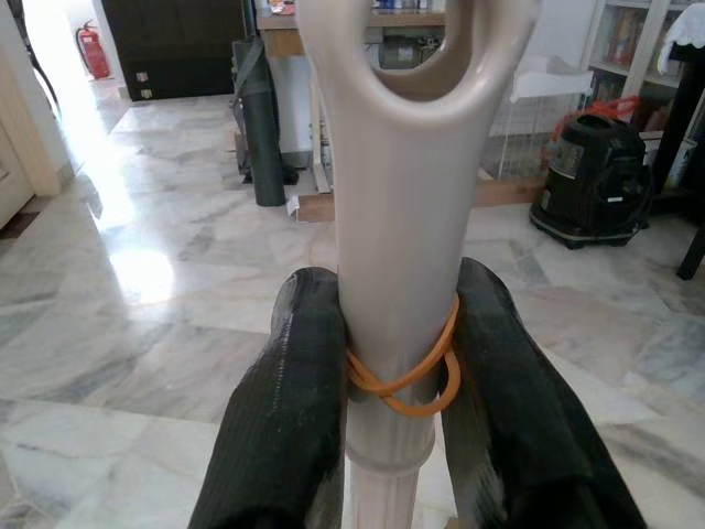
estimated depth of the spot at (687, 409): 102.0 centimetres
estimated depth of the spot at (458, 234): 7.6 centimetres
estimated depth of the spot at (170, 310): 133.8 centimetres
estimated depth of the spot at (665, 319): 127.5 centimetres
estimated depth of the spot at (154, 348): 120.4 centimetres
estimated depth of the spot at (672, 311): 130.2 centimetres
